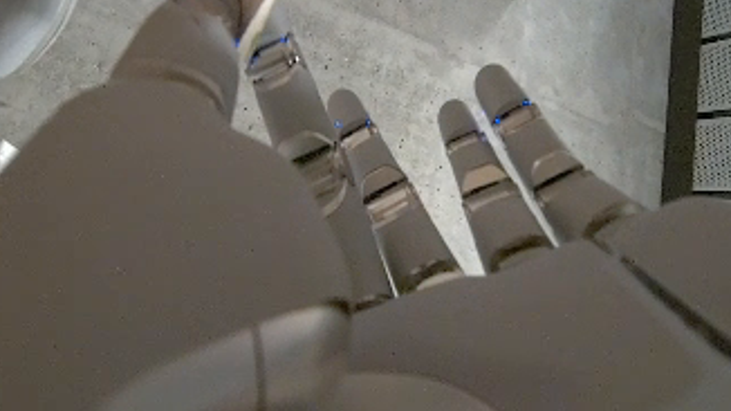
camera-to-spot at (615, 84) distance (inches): 49.3
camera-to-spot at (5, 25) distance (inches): 8.6
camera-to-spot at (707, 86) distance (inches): 50.4
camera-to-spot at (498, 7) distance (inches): 41.1
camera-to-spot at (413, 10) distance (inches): 36.8
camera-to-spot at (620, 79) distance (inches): 49.6
